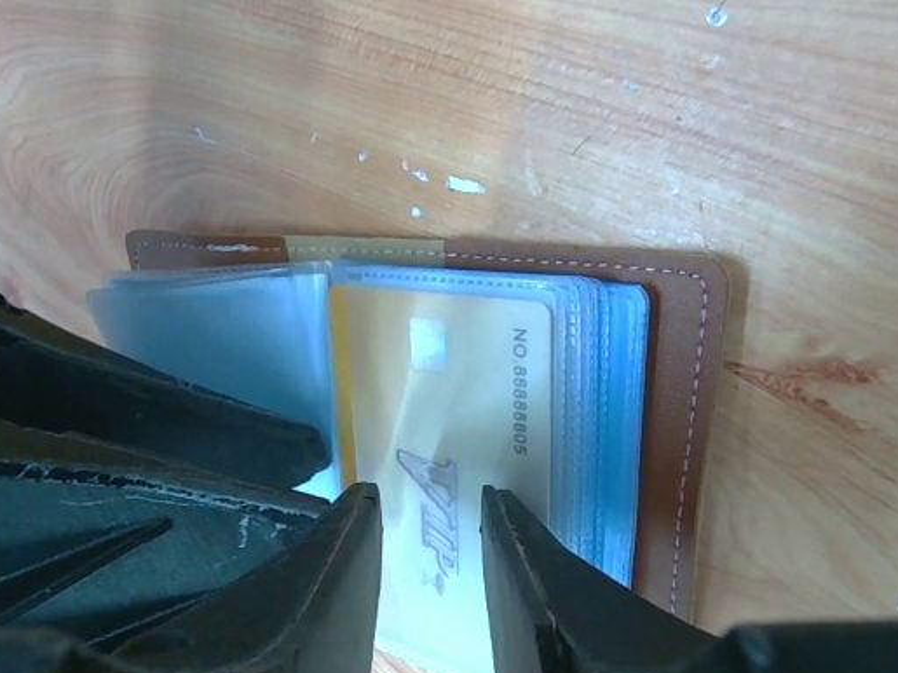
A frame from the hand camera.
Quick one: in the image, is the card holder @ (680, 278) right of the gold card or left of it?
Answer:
right
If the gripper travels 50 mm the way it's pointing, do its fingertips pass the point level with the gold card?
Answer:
yes
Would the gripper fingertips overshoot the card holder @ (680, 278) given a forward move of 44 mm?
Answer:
yes
